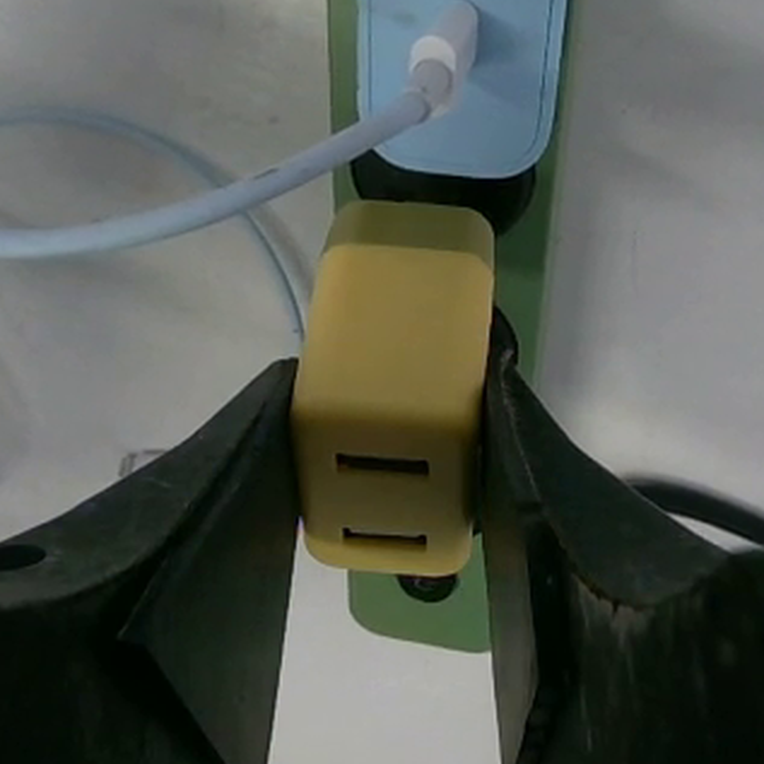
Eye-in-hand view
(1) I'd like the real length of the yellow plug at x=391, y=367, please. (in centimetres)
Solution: 5.5 cm
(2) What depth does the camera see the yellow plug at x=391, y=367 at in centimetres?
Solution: 12.8 cm
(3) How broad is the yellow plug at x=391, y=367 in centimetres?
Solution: 2.4 cm
